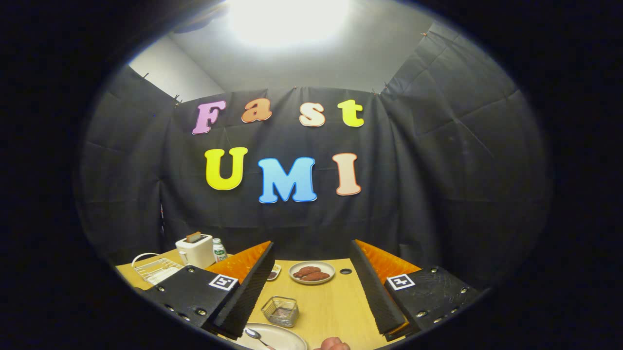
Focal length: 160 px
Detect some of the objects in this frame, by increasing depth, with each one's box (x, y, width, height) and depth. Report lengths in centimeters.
- white toaster: [176, 234, 39, 35], 48.3 cm
- green white bottle: [212, 238, 15, 24], 52.2 cm
- reddish-brown sausage: [300, 272, 30, 9], 55.7 cm
- colorful letter: [204, 147, 44, 43], 87.5 cm
- colorful letter: [192, 101, 34, 34], 89.4 cm
- colorful letter: [258, 157, 59, 46], 95.6 cm
- colorful letter: [241, 98, 31, 25], 96.7 cm
- colorful letter: [332, 153, 30, 43], 98.0 cm
- colorful letter: [299, 103, 27, 24], 101.9 cm
- colorful letter: [337, 99, 27, 28], 106.9 cm

